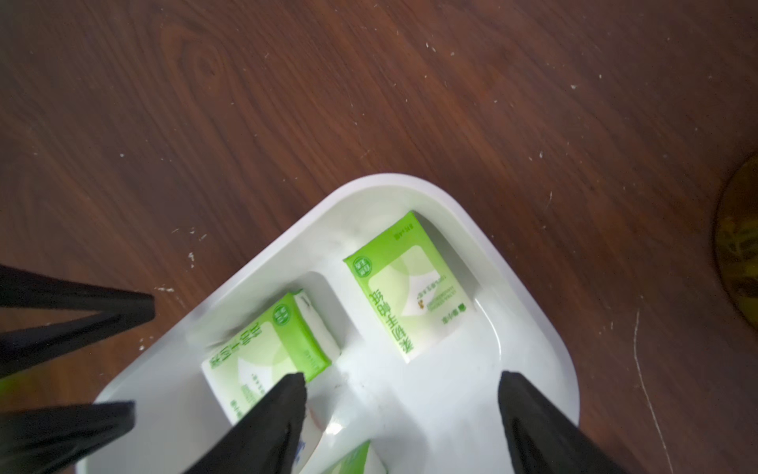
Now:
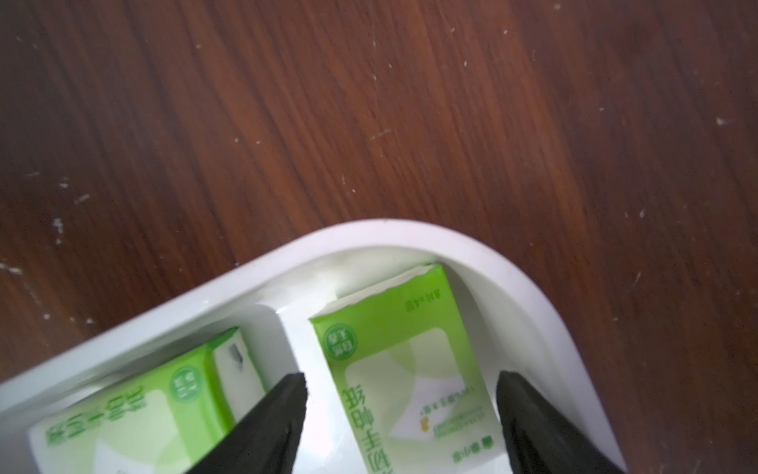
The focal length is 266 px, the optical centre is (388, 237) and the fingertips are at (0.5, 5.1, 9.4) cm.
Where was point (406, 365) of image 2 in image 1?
[402, 270]
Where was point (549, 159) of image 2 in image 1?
[471, 139]
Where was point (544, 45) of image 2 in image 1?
[450, 76]
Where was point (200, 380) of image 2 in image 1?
[289, 310]
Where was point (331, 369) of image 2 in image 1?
[360, 284]
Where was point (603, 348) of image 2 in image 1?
[541, 248]
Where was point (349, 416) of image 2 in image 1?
[376, 309]
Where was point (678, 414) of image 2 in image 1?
[610, 282]
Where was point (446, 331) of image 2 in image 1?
[421, 246]
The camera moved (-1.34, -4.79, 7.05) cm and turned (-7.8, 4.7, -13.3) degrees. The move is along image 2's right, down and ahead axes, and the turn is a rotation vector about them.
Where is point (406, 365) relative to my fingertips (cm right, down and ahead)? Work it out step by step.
Same point in image 1: (402, 270)
Lens distortion: small
Without the rotation = (402, 270) rotated by (7.8, -4.7, 13.3) degrees = (377, 234)
Disparity in y = 234 − 365 = -131 px
Pixels from centre = 234 − 237 = -3 px
Depth = (focal length × move down − pixels from centre × move ahead) / disparity = (266 × (-4.79) − (-3) × 7.05) / (-131) = (-1274.14 − (-21.15)) / (-131) = -1252.99 / (-131) = 9.6 cm
Right of the camera ≈ 0.6 cm
Down from the camera ≈ 4.3 cm
From the fingertips = (right, down, depth) − fingertips = (0.6, 4.3, 9.6) − (0.5, 5.1, 9.4) = (0.1, -0.8, 0.2) cm
Between the fingers? yes
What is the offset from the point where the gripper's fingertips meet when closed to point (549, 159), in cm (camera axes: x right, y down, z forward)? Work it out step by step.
Same point in image 1: (471, 139)
Lens distortion: small
Without the rotation = (471, 139) rotated by (7.8, -4.7, 13.3) degrees = (477, 119)
Disparity in x = 477 − 549 = -72 px
Pixels from centre = 477 − 388 = 89 px
Depth = (focal length × move right − pixels from centre × move ahead) / disparity = (266 × (-1.34) − 89 × 7.05) / (-72) = (-356.44 − 627.45) / (-72) = -983.89 / (-72) = 13.7 cm
Right of the camera ≈ 8.2 cm
Down from the camera ≈ -3.8 cm
From the fingertips = (right, down, depth) − fingertips = (8.2, -3.8, 13.7) − (0.5, 5.1, 9.4) = (7.7, -8.9, 4.3) cm
Between the fingers? no
